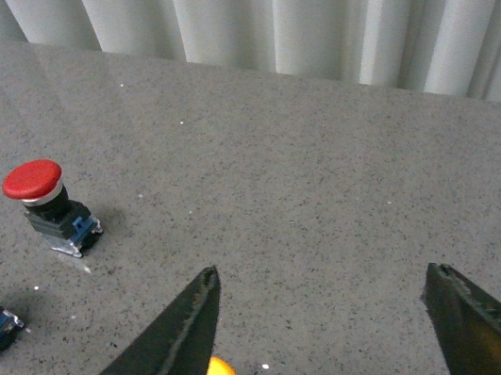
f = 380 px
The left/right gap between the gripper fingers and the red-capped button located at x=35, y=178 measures 7.2 inches left.
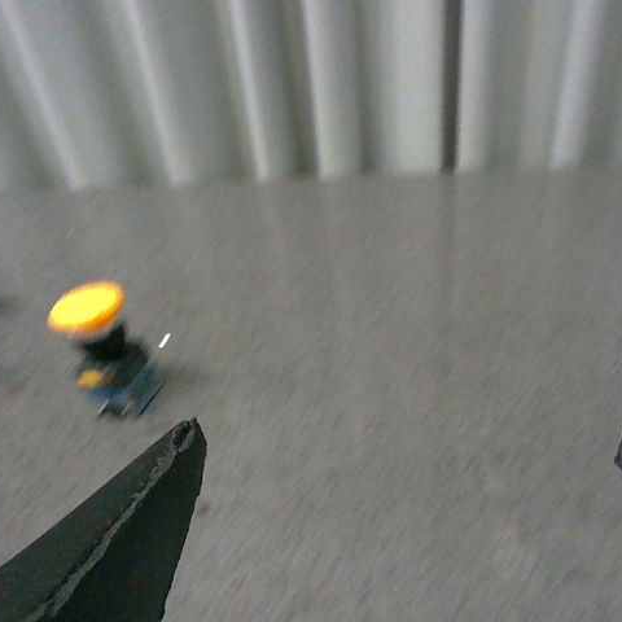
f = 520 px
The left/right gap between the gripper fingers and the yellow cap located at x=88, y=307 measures 6.2 inches left.
